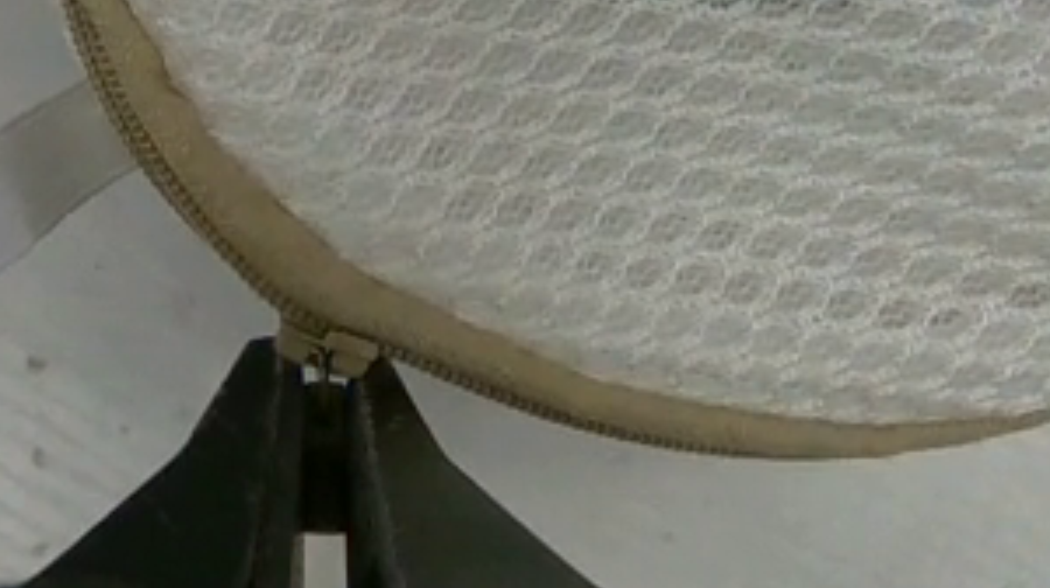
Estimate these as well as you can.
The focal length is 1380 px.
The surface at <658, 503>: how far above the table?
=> 0.0 cm
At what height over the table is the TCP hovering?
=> 9.0 cm
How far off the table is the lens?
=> 23.9 cm
